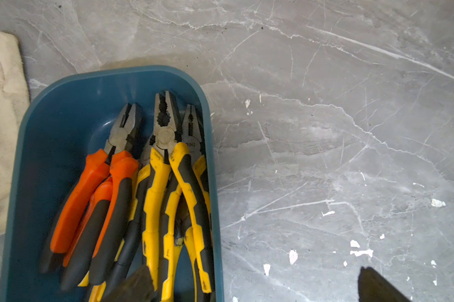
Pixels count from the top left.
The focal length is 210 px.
Move the jaws to point at the teal storage box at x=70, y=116: how far each way? Answer in millimeters.
182 mm to the left / 28 mm up.
Could you tell me how far to the left or right the pliers at x=97, y=236 is from the fingers? Answer in millimeters.
132 mm to the left.
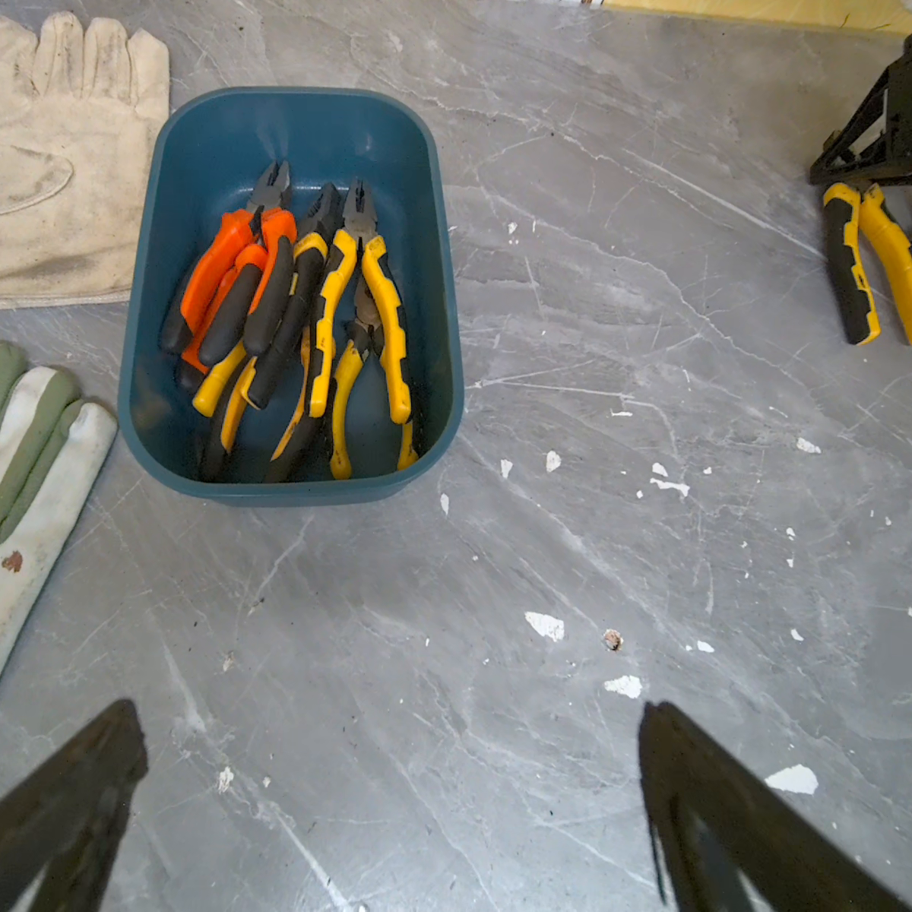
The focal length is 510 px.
Move the jaws to point at the dark teal storage box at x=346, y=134: how far each way? Answer in millimeters.
24 mm to the left / 105 mm up.
Could you tell me how far to the left or right the cream glove at x=48, y=178 is from the fingers? Answer in millimeters.
231 mm to the left.
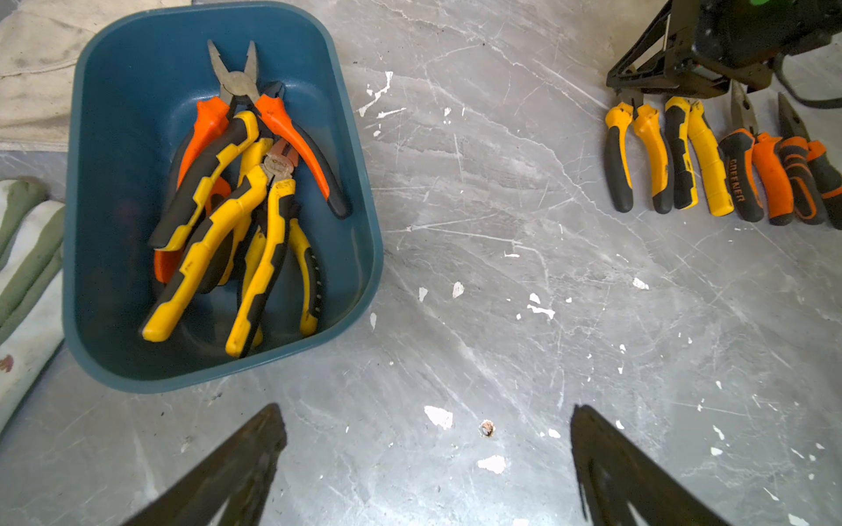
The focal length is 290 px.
Move the jaws to point at the black-and-yellow handle at x=171, y=234: how far each way? Answer in millimeters.
149 mm to the left / 20 mm up.
Could you tell me how far to the left or right the dark teal storage box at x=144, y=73 is from the fingers? Answer in millimeters.
221 mm to the left.
